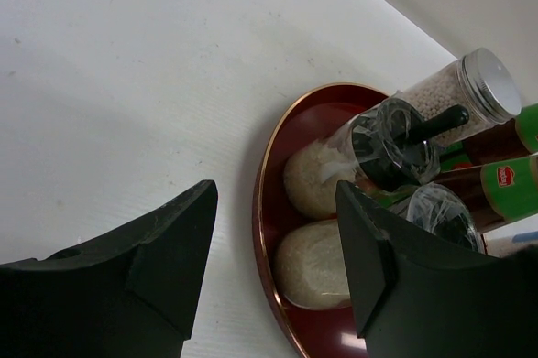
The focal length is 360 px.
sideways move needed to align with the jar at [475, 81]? 0.137 metres right
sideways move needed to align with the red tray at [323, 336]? 0.033 metres right
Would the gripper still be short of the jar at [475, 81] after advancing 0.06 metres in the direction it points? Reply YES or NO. YES
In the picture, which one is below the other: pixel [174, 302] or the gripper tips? pixel [174, 302]
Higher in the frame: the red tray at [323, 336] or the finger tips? the finger tips
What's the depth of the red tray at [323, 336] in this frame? 0.272 metres
